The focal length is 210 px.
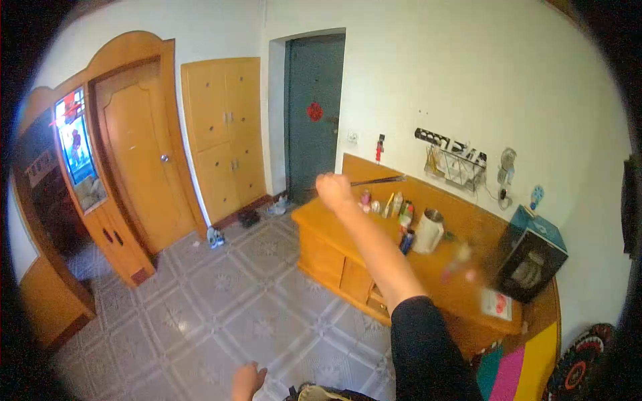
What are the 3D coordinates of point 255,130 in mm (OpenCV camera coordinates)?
(-729, -797, 1983)

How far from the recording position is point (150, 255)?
155.5cm

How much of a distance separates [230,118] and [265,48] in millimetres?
797

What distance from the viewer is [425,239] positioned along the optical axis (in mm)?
1089

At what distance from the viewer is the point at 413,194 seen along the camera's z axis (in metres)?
1.278

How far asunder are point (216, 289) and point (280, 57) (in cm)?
227.6

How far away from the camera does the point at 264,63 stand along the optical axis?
1627 mm

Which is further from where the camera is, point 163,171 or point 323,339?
point 163,171

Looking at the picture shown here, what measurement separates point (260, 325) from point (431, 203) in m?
1.508

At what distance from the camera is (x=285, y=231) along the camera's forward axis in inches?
85.64

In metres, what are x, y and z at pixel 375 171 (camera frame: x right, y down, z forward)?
(0.352, -0.240, 1.379)

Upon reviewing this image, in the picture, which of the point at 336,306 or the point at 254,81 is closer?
the point at 336,306

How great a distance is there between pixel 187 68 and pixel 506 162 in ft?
7.762

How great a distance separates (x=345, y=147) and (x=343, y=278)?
1.009 meters

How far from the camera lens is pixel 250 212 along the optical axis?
227.1cm

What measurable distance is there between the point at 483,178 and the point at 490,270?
0.566 m

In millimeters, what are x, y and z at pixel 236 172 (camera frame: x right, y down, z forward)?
(-908, -350, 1975)

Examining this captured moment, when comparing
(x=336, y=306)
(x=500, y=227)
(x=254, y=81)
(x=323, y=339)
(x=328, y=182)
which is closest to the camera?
(x=328, y=182)

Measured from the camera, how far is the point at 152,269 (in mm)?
1468

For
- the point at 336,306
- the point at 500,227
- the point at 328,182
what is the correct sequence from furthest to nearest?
1. the point at 336,306
2. the point at 500,227
3. the point at 328,182

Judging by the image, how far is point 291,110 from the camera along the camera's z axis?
1998 mm

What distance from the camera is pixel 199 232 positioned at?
1902 mm
